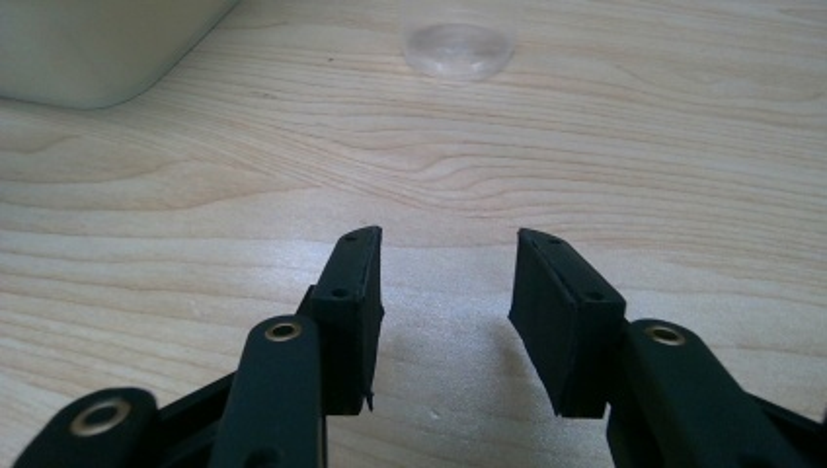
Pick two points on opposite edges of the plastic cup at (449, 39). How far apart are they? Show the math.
Physical size ~ 5.1 cm
Edge pixels: (402, 39), (513, 39)
Size in the image = 513 - 402 = 111 px
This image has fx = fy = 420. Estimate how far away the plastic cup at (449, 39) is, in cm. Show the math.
Distance from the camera = focal length * physical size / size in the image = 420 * 5.1 / 111 = 19.3 cm
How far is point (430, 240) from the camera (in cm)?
13.6
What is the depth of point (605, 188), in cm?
14.5
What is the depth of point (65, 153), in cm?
16.5
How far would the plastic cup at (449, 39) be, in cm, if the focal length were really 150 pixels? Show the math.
Distance from the camera = focal length * physical size / size in the image = 150 * 5.1 / 111 = 6.9 cm
